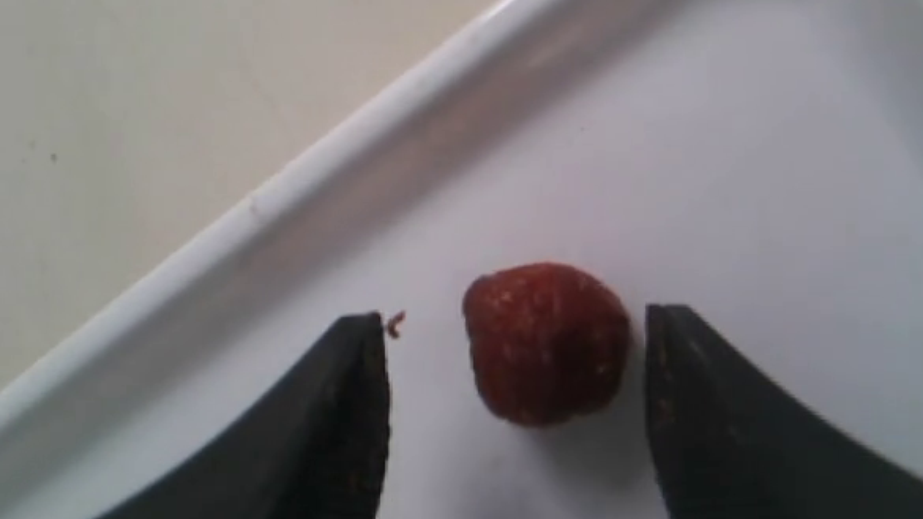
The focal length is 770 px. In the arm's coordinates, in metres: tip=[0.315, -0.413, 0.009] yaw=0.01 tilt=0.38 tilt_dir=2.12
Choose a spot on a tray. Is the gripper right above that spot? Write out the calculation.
Tray: at (737, 109)
Where the gripper would land: (512, 367)
Error right in the picture ≈ 0.034 m
Error up in the picture ≈ 0.041 m
Picture right, in the arm's axes = (cos(yaw), sin(yaw)) = (cos(0.01), sin(0.01)) = (1.000, 0.010)
Picture up, in the arm's axes = (-sin(yaw), cos(yaw)) = (-0.010, 1.000)
Move = error right * picture right + error up * picture up = 0.034 * (1.000, 0.010) + 0.041 * (-0.010, 1.000) = (0.034, 0.041) m
Target = tip + move = (0.315, -0.413) + (0.034, 0.041) = (0.349, -0.372) m
Distance to move = sqrt(0.034^2 + 0.041^2) = 0.053 m
Lined up (within 0.02 m)? 0.053 >= 0.02, so no
